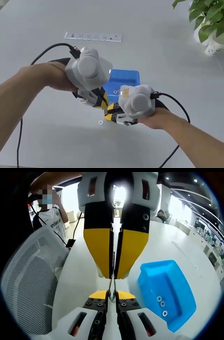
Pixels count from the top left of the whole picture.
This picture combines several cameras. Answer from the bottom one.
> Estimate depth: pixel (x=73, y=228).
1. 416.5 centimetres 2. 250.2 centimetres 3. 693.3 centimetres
2
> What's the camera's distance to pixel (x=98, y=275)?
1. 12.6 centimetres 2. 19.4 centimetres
2
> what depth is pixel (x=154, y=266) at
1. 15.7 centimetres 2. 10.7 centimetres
1
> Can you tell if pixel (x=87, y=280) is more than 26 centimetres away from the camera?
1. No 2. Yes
1
